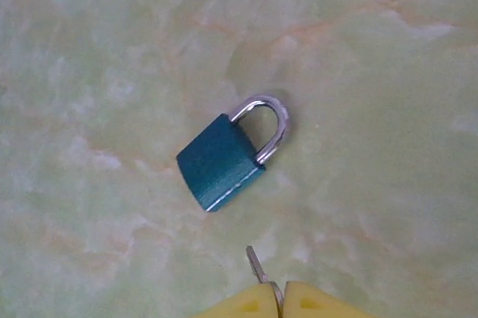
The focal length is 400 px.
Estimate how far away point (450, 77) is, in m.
0.112
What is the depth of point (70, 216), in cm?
17.7
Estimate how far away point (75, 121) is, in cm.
18.4
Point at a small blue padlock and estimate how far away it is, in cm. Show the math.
Location: (220, 162)
Edges: (189, 188), (284, 107)
Apparent span = √((284 - 189)² + (188 - 107)²) = 125 px
Physical span ≈ 4.1 cm
Distance = focal length · physical span / apparent span = 400 · 4.1 / 125 = 13.1 cm
